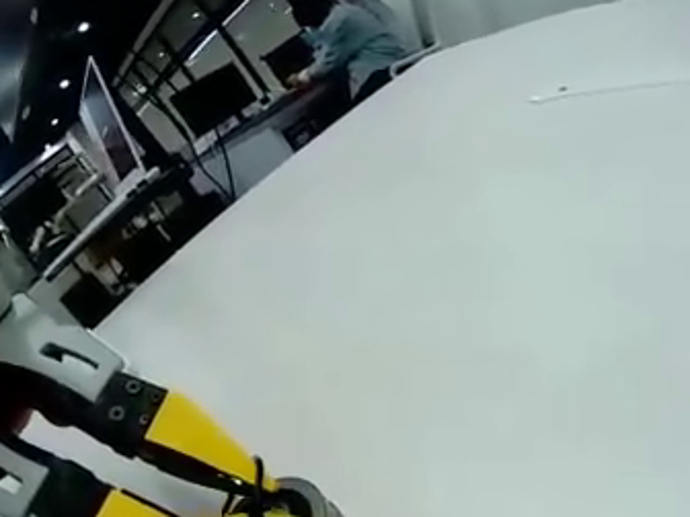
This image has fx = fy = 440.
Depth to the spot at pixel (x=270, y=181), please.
64.0cm
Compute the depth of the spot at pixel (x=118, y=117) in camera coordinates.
63.8cm
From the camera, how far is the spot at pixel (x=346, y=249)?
30.8cm
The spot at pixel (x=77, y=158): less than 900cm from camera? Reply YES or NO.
YES
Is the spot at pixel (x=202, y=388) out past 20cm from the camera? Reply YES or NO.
YES
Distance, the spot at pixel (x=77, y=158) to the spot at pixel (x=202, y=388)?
485.3cm
